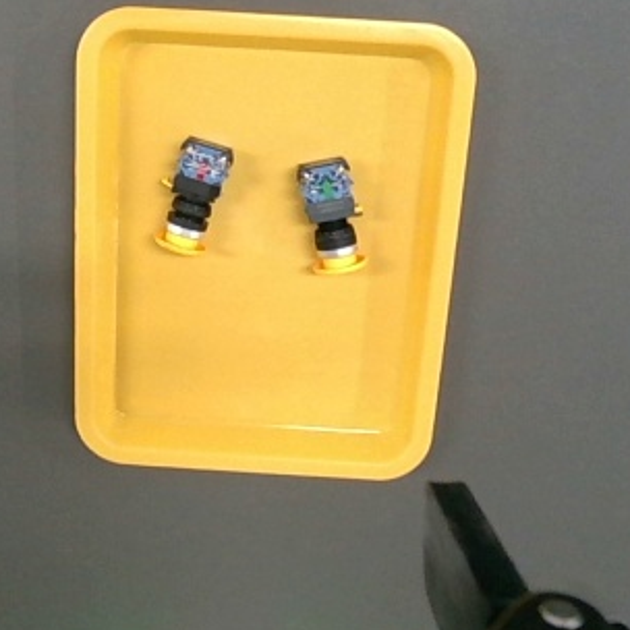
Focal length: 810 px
(1) Width of the yellow tray greater than 10 centimeters?
Solution: yes
(2) Compute the depth of the yellow tray in camera coordinates.
Solution: 61.0 centimeters
